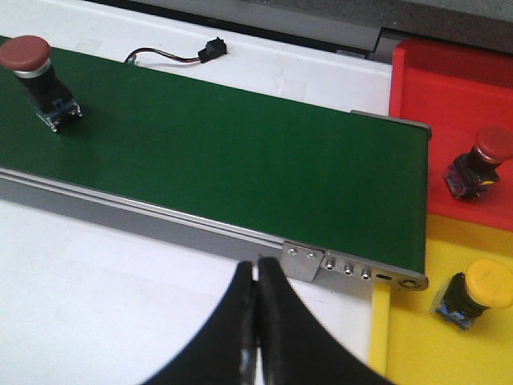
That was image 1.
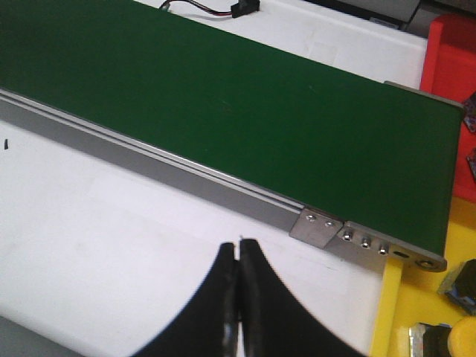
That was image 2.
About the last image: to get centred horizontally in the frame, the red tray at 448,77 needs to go left.
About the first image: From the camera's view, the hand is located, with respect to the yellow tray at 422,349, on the left.
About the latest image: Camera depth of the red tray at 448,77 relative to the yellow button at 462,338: farther.
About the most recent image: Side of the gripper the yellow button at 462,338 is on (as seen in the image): right
